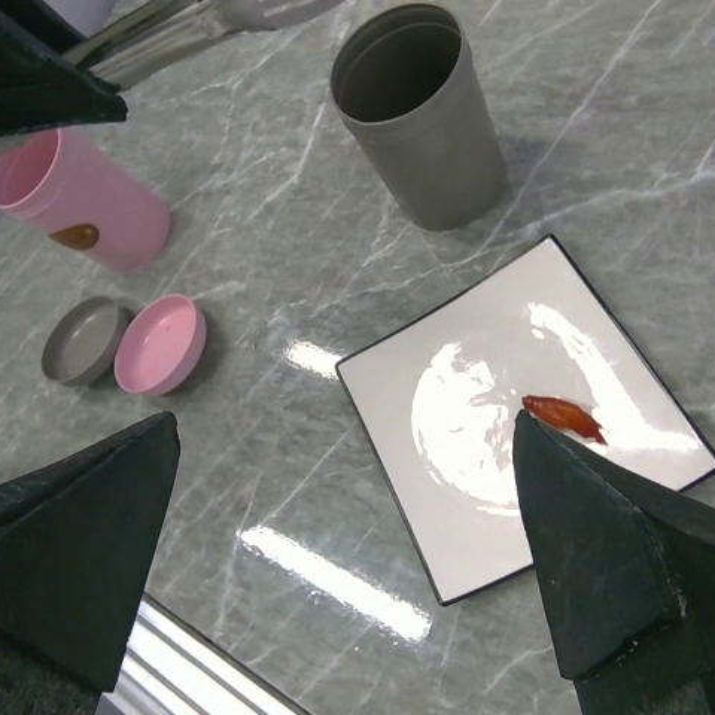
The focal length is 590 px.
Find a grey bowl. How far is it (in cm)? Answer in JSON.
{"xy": [81, 346], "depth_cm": 67.6}
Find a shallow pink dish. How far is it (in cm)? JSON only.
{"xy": [164, 341], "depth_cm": 62.6}
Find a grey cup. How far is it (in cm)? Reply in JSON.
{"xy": [405, 90], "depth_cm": 49.2}
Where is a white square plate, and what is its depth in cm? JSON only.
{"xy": [435, 391], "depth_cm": 48.1}
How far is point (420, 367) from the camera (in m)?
0.491
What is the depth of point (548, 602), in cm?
12.0
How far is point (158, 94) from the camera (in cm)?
77.2
